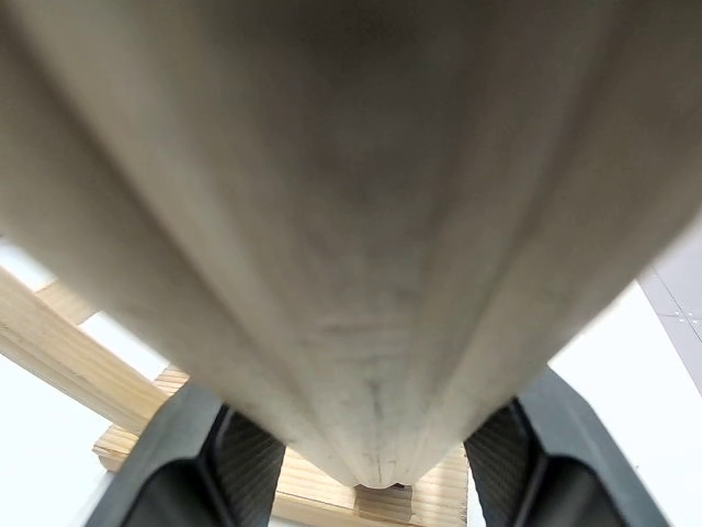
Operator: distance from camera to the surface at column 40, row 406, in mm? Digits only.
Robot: 265
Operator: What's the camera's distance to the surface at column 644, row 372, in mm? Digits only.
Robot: 237
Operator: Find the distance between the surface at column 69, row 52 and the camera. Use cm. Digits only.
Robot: 2.9
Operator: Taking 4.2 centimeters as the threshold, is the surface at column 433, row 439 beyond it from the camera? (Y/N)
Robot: Y
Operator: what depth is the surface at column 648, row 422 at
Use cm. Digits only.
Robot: 20.8
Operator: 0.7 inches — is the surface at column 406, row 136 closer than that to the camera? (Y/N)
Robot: N
